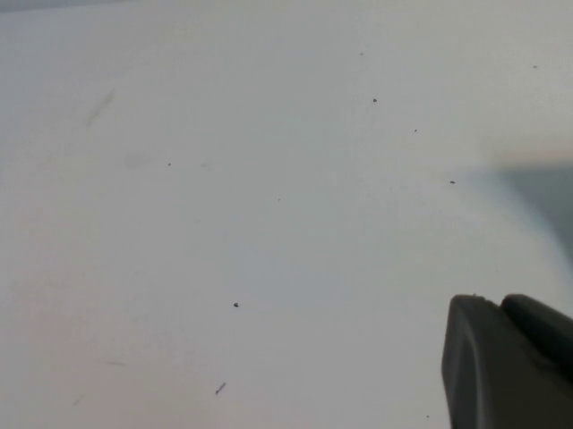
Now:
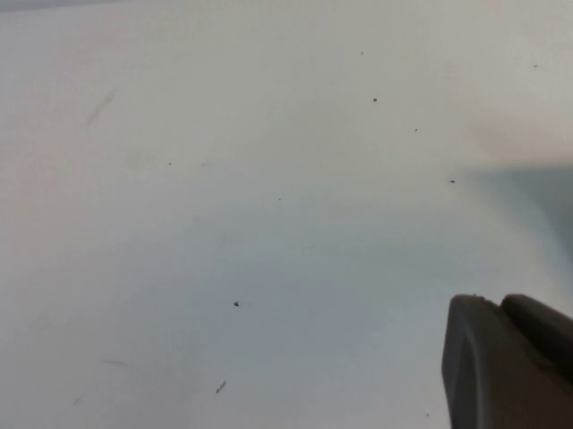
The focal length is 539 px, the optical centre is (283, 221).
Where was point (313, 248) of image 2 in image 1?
[313, 248]
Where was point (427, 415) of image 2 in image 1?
[428, 417]
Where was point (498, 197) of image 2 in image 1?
[498, 198]
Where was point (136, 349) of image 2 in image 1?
[134, 350]
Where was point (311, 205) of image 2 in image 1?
[310, 205]
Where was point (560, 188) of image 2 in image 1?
[561, 189]
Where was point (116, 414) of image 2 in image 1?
[114, 416]
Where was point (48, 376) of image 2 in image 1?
[45, 378]
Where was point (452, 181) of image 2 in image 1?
[452, 182]
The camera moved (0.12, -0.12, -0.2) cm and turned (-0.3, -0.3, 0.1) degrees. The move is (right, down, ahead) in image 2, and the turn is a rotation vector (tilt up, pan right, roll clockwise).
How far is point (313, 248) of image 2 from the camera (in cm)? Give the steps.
Same point in image 1: (313, 248)
Lens distortion: small
Without the rotation = (313, 248) rotated by (0.3, 0.3, -0.1) degrees = (316, 245)
Parallax in x = 316 - 313 = 3 px, too small to triangulate
Depth ≈ 31.6 cm
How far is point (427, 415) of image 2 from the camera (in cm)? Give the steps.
Same point in image 1: (428, 417)
Lens distortion: small
Without the rotation = (428, 417) rotated by (0.3, 0.3, -0.1) degrees = (431, 414)
Parallax in x = 431 - 427 = 4 px, too small to triangulate
Depth ≈ 23.2 cm
